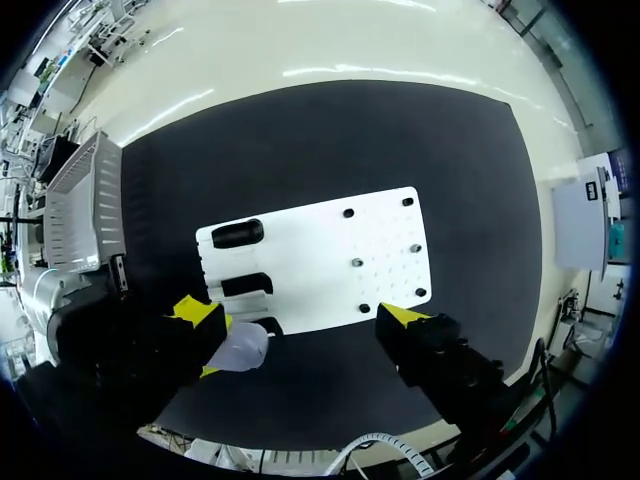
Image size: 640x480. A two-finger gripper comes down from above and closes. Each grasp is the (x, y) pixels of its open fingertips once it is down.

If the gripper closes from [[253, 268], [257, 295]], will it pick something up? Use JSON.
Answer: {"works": true}

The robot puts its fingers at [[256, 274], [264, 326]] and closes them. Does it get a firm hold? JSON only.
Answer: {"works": false, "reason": "blocked"}

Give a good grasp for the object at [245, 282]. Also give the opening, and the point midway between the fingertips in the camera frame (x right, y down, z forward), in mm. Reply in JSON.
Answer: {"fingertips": [[247, 265], [254, 299]], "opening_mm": 43, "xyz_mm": [-70, 60, 246]}

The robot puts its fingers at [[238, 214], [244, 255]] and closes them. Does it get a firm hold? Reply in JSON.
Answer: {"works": true}

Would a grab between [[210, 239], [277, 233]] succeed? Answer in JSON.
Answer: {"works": true}

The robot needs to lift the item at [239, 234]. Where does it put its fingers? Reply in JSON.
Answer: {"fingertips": [[238, 215], [245, 254]]}

